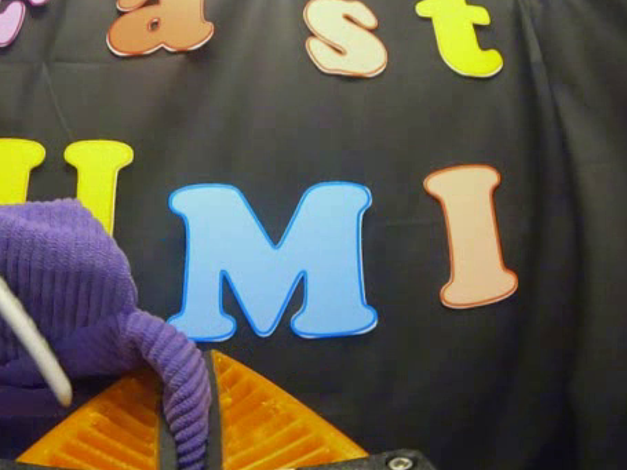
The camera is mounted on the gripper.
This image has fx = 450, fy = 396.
Can you tell how far pixel (254,44) is from the camera? In inches, please. No need to be exact. Say it as you would aloud. Answer: Thirty-one inches
Can you tell how far pixel (346,349) is from the camera? In inches, please. No need to be exact. Say it as you would aloud. Answer: Twenty-nine inches
Can you tell how far pixel (321,387) is from the camera? In inches, please. No need to be exact. Say it as you would aloud. Answer: Twenty-nine inches
